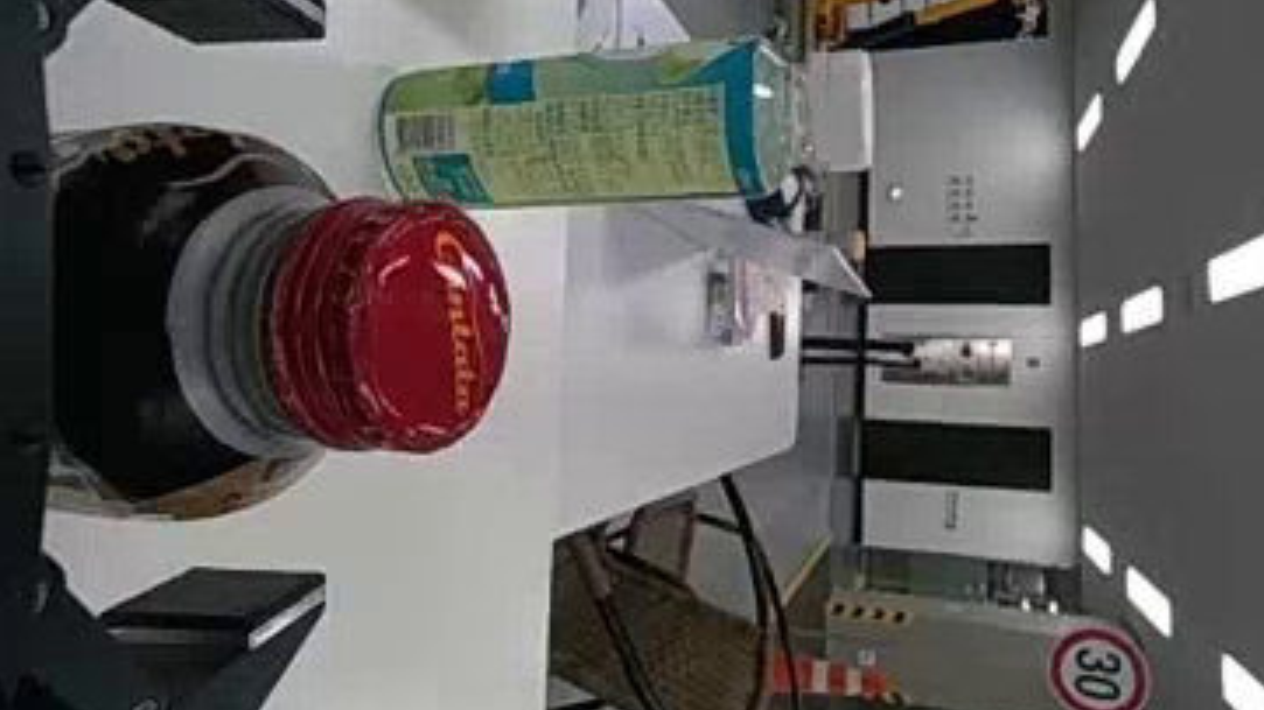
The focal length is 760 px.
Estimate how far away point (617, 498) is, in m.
0.786
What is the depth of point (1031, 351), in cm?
790.1
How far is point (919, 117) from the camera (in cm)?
850.1
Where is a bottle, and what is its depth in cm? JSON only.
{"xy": [285, 316], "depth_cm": 10.0}
